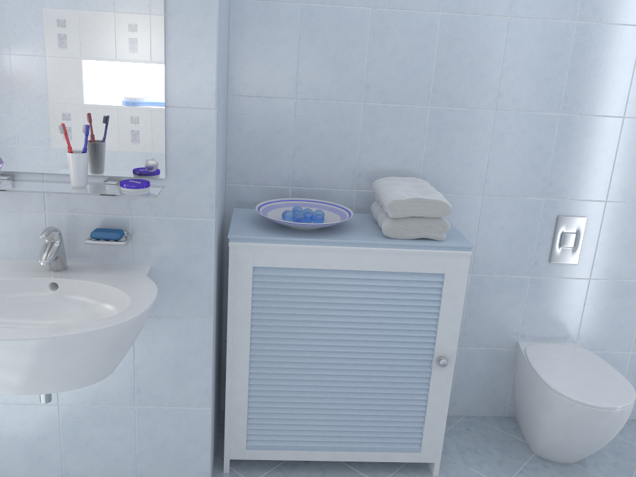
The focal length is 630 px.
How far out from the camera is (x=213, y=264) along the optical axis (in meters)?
1.96

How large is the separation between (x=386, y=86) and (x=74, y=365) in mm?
1465

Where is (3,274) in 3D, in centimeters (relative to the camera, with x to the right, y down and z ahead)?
(-91, 10, 179)

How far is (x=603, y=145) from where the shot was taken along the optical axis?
8.09 feet

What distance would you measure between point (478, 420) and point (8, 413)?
188cm

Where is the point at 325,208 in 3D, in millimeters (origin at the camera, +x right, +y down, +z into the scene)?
(26, -111, 2317)

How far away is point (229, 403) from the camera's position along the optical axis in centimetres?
222

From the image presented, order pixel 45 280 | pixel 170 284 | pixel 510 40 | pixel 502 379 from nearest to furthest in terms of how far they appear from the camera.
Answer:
pixel 45 280
pixel 170 284
pixel 510 40
pixel 502 379

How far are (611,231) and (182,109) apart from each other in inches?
70.8

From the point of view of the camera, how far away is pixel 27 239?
6.20 feet

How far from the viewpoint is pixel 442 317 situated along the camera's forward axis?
2181 millimetres

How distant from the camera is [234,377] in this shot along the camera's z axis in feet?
7.19

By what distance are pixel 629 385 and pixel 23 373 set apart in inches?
82.0

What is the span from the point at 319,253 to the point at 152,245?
1.77 ft

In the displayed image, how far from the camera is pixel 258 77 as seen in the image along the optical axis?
7.51ft

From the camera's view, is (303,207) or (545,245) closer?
(303,207)

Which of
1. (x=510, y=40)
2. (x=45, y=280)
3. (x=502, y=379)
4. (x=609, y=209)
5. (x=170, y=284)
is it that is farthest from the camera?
(x=502, y=379)

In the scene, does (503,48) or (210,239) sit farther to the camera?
(503,48)

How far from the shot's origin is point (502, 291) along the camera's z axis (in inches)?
103

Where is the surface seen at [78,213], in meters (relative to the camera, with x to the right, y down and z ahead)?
(-0.73, -0.08, 1.88)

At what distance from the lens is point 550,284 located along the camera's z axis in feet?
8.63

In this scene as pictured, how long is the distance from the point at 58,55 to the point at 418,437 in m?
1.77

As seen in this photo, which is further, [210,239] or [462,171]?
[462,171]
